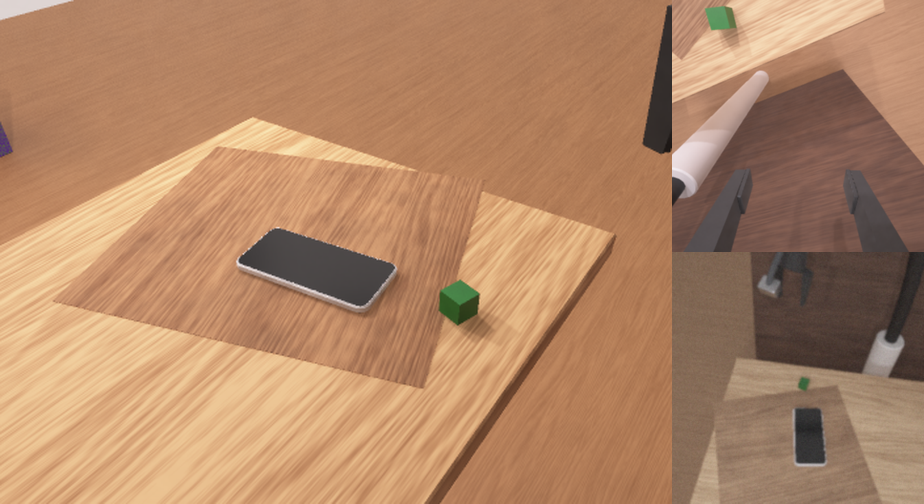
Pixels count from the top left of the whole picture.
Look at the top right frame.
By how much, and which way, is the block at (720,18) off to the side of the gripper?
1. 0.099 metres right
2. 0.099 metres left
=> 2
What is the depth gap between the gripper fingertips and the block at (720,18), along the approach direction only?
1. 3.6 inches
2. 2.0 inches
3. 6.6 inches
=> 3
